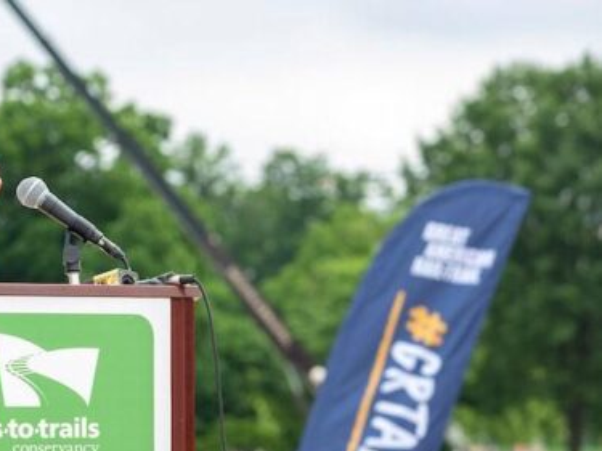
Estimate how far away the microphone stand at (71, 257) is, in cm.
684.6
